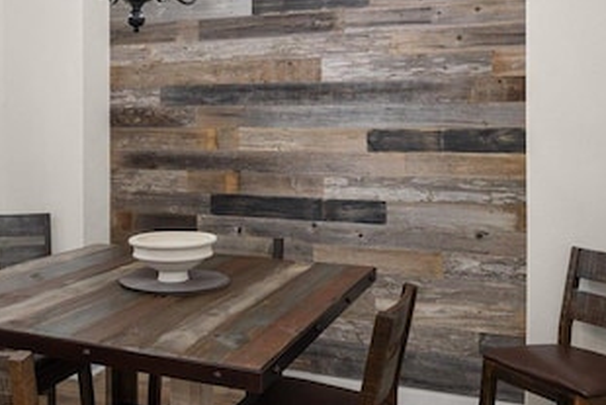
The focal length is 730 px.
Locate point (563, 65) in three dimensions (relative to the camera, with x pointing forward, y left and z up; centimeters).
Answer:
(296, -99, 54)

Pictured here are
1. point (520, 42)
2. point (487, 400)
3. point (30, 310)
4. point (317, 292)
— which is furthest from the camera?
point (520, 42)

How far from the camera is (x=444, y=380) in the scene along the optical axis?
3.49 meters

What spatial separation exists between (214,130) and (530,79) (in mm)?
1518

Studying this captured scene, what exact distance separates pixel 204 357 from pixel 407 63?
7.00 feet

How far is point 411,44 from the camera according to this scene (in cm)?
339

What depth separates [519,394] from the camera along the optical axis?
11.1ft

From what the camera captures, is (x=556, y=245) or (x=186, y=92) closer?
(x=556, y=245)

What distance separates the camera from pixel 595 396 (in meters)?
2.39

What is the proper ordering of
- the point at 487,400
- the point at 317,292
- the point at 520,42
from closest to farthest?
the point at 317,292
the point at 487,400
the point at 520,42

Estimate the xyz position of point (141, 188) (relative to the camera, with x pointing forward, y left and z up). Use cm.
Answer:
(384, 87, 7)

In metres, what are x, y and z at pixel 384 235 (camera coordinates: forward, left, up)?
(3.53, -0.36, -0.15)

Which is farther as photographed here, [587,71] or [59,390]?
[59,390]

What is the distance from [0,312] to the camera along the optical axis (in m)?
1.92

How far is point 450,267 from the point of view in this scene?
3455 millimetres

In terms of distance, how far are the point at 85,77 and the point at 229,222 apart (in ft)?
3.46

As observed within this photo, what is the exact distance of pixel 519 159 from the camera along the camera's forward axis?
3326 mm

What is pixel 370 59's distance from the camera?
3.45 meters

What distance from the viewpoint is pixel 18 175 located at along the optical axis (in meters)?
3.70

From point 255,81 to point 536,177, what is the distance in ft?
4.51

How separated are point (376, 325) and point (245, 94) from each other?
81.0 inches

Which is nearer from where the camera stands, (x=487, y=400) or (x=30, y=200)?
(x=487, y=400)

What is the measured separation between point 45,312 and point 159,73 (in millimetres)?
2064
